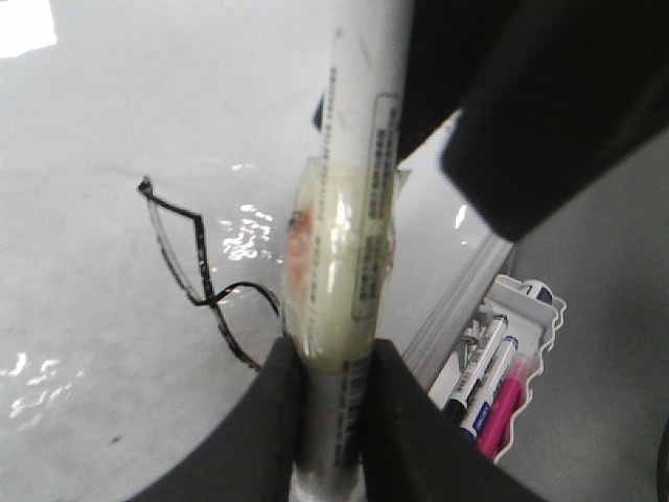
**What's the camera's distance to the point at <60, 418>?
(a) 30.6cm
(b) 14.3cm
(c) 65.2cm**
(b)

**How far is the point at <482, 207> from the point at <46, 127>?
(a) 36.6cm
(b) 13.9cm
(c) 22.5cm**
(b)

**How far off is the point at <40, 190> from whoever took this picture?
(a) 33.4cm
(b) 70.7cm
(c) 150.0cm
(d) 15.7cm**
(d)

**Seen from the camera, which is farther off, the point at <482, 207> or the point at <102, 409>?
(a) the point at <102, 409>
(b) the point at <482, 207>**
(a)

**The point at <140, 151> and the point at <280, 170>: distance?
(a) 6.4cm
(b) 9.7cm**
(a)

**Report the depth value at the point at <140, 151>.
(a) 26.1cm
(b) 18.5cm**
(b)

